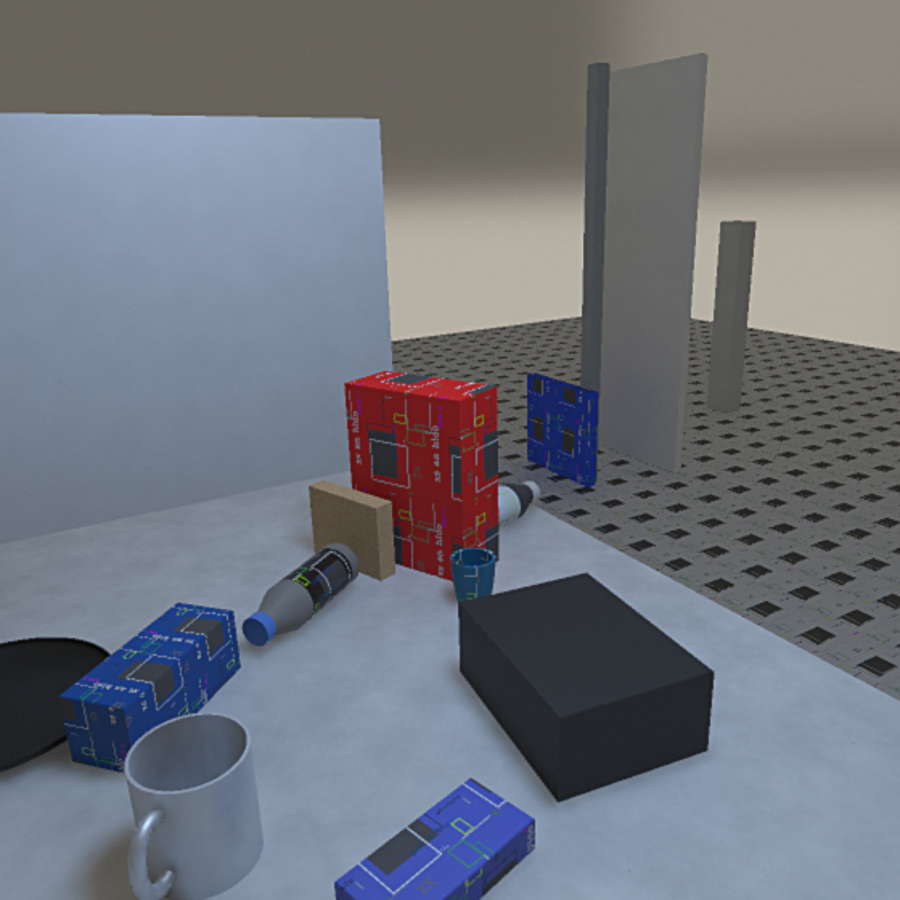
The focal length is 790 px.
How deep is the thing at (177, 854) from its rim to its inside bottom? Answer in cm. 7.8 centimeters
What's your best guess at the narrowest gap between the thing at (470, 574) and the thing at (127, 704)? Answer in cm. 22.4 centimeters
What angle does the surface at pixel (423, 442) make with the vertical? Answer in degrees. 0°
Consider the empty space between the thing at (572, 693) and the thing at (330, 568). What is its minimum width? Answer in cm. 16.7 centimeters
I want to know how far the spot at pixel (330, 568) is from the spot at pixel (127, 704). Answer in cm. 27.7 centimeters
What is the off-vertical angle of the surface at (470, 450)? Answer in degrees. 0°
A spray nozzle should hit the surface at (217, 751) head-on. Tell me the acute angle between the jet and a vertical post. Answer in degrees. 90°
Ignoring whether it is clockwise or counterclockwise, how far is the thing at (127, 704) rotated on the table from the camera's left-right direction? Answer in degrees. 73°
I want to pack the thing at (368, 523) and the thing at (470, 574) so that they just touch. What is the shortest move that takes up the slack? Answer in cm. 8.8 centimeters
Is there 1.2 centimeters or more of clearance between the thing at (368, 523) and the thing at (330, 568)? yes
